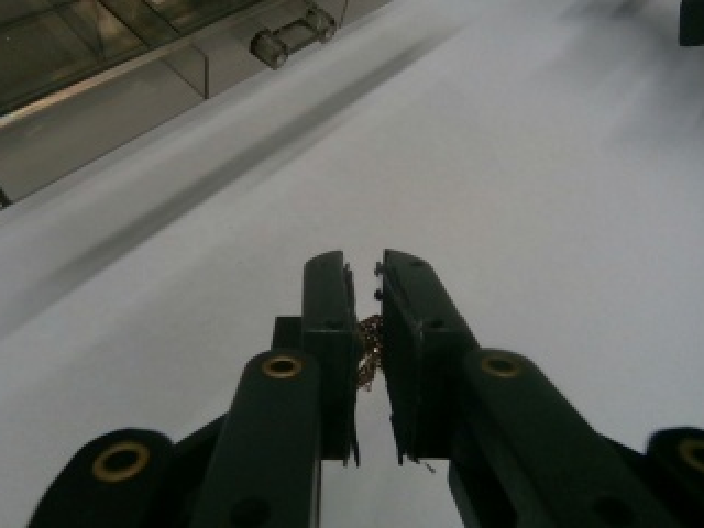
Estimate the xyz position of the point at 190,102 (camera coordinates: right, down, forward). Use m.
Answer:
(-0.055, -0.055, 0.157)

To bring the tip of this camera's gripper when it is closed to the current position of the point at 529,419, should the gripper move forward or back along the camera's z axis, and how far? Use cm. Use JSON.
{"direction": "back", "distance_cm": 5.7}

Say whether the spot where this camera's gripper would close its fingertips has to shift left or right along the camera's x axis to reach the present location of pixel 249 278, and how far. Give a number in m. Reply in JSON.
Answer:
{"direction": "left", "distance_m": 0.038}

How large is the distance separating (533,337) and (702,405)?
0.066 m

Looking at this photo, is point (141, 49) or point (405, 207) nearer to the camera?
point (141, 49)

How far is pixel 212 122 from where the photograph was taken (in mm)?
204

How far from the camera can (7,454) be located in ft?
0.415

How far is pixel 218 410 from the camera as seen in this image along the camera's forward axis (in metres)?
0.146

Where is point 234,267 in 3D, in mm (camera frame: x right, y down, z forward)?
(-43, 1, 171)

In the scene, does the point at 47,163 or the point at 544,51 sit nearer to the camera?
the point at 47,163

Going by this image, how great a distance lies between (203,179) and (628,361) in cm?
17.8

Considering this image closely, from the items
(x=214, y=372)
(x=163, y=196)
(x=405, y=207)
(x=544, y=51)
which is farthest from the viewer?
(x=544, y=51)

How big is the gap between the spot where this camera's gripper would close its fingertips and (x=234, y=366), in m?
0.061

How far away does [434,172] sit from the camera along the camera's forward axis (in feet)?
0.709

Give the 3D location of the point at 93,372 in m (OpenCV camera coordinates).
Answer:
(-0.081, 0.034, 0.142)

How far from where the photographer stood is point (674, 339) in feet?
0.650

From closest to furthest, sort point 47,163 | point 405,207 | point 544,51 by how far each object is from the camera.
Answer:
point 47,163
point 405,207
point 544,51

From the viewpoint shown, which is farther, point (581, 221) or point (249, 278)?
point (581, 221)

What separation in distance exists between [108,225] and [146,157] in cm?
3.5

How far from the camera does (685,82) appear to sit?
0.296m

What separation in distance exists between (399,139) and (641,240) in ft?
0.383

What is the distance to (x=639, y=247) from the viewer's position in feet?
0.722

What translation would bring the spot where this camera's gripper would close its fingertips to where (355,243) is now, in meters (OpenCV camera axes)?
(0.000, -0.016, 0.074)

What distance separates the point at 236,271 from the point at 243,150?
0.192 feet

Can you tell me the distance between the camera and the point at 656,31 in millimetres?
320

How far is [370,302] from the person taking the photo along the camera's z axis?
0.176 meters

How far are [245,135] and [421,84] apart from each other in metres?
0.098
